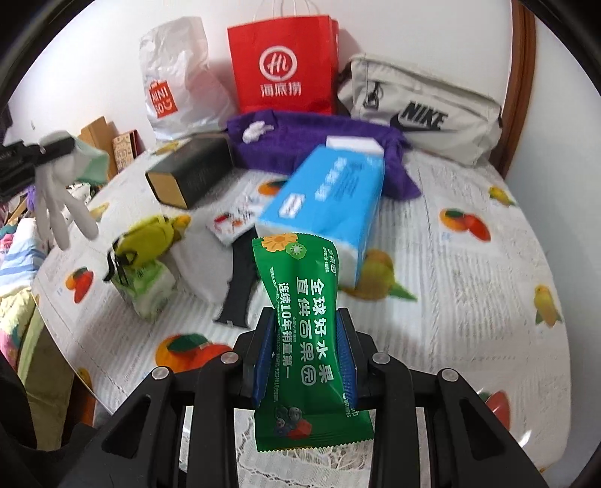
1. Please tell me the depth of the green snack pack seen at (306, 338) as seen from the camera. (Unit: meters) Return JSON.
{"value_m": 0.11}
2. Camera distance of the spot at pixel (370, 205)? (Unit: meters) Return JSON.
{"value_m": 0.19}
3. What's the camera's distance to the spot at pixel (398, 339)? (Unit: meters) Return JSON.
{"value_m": 0.17}
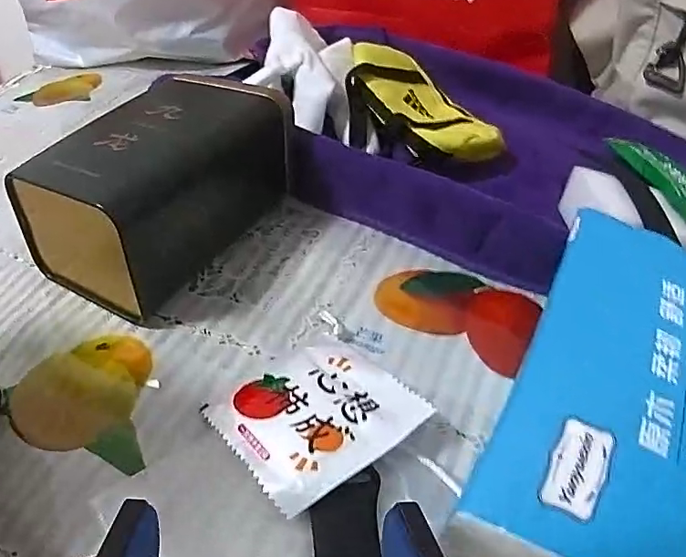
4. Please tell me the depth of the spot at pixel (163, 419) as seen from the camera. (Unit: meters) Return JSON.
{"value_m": 0.20}
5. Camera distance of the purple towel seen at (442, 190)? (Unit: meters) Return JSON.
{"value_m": 0.26}
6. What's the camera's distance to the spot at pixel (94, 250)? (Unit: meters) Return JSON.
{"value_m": 0.21}
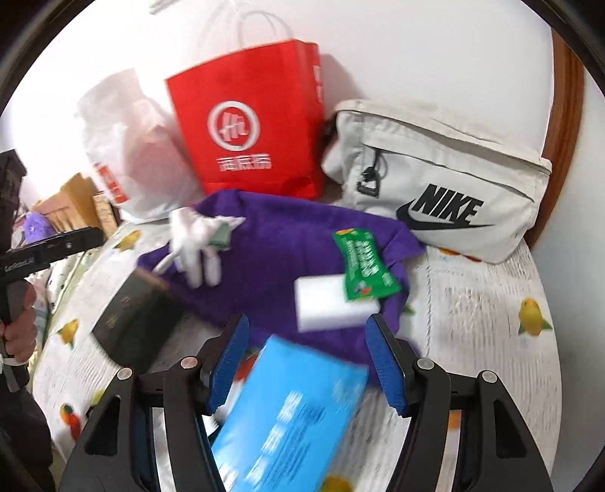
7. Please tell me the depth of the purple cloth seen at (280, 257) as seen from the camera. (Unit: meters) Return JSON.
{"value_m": 0.32}
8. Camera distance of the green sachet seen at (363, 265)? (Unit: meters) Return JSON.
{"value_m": 0.25}
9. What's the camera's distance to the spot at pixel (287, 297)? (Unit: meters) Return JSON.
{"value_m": 0.27}
